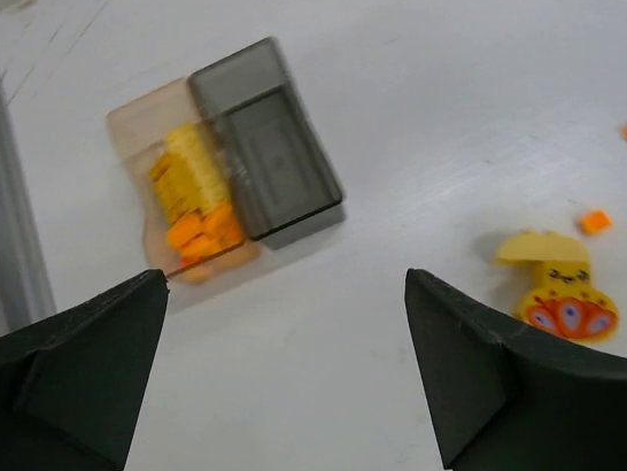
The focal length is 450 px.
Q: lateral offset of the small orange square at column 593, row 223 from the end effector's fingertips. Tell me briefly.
9.3 inches to the right, more or less.

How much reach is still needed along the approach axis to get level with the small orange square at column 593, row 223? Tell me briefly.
5.6 inches more.

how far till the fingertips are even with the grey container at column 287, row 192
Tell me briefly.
Roughly 8.0 inches ahead of the tips.

